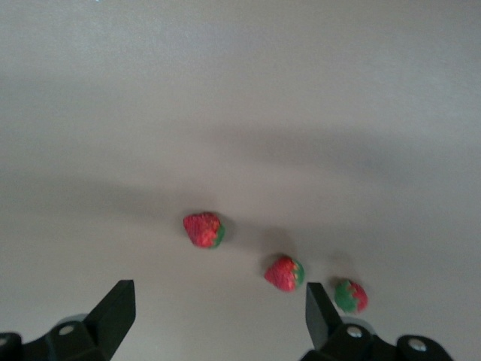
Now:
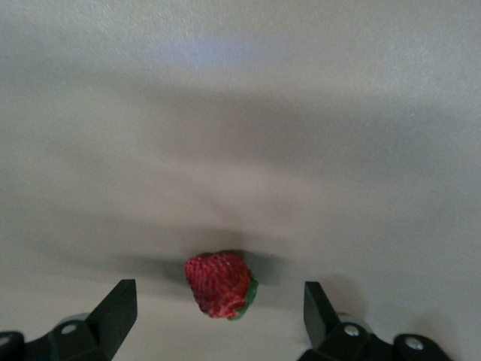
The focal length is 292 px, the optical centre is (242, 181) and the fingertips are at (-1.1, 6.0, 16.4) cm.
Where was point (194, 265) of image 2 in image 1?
[188, 220]
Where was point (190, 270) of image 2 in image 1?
[186, 222]
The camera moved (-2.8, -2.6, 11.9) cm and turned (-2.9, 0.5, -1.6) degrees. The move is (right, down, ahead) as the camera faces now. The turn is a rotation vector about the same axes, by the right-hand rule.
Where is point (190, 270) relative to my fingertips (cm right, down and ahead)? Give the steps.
In image 1: (186, 222)
Lens distortion: small
Corrected for the turn = (186, 222) rotated by (2.9, -0.5, 1.6) degrees = (183, 205)
Parallax in y = 205 - 270 = -65 px
Pixels from centre = 205 - 181 = 24 px
Depth = (focal length * move down - pixels from centre * move ahead) / parallax = (292 * (-2.6) - 24 * 11.9) / (-65) = (-759.2 - 285.6) / (-65) = -1044.8 / (-65) = 16.1 cm
Right of the camera = (x - centre x) * depth / focal length = (190 - 242) * 16.1 / 292 = -2.9 cm
Down from the camera = (y - centre y) * depth / focal length = (270 - 181) * 16.1 / 292 = 4.9 cm
From the fingertips = (right, down, depth) - fingertips = (-2.9, 4.9, 16.1) - (-1.1, 6.0, 16.4) = (-1.8, -1.1, -0.3) cm
Would closing now pinch that exact spot? maybe
